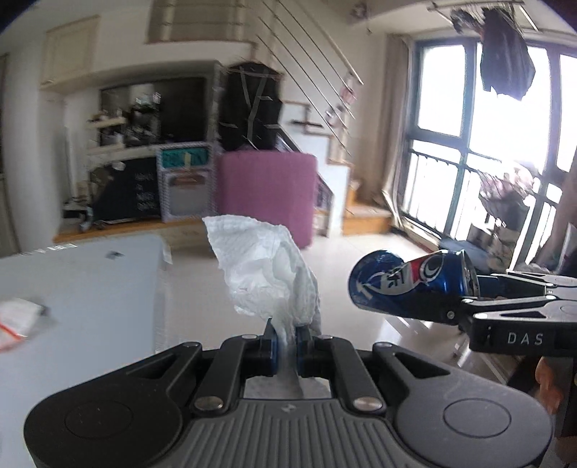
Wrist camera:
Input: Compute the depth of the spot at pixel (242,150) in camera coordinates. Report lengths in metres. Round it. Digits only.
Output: 1.7
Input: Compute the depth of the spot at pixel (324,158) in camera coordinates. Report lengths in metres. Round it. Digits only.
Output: 2.1
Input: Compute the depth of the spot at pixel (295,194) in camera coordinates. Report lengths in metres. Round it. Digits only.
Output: 1.9
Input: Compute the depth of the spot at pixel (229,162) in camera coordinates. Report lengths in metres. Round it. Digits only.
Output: 1.7
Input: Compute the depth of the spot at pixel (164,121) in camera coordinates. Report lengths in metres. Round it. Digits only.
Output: 1.8
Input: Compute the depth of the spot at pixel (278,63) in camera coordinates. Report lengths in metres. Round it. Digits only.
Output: 1.6
